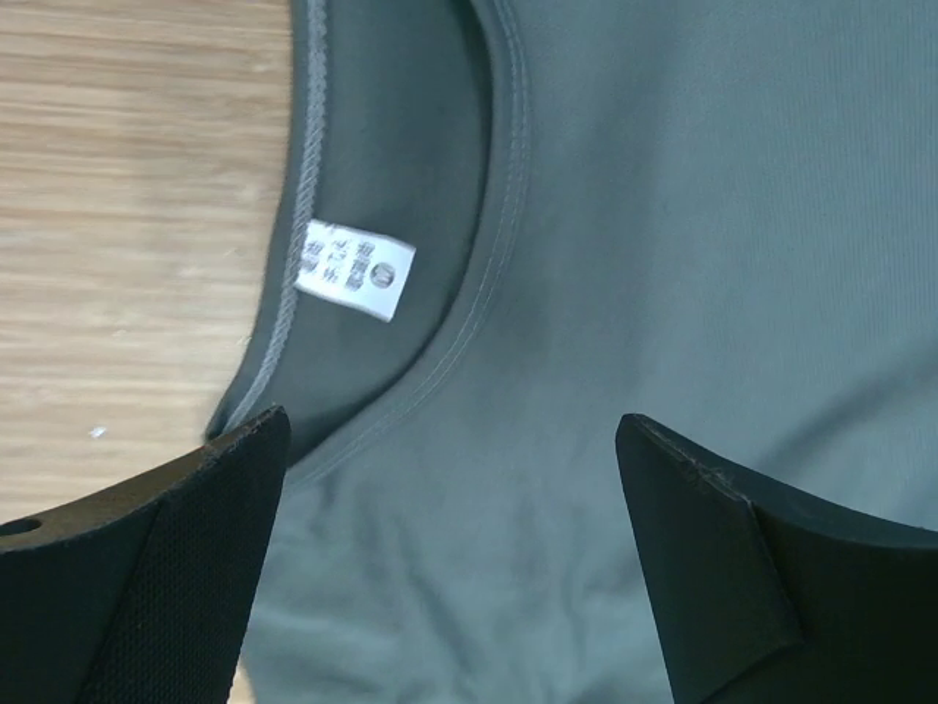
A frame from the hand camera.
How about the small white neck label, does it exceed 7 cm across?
No

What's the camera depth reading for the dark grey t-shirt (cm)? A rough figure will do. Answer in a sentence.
It's about 17 cm away.

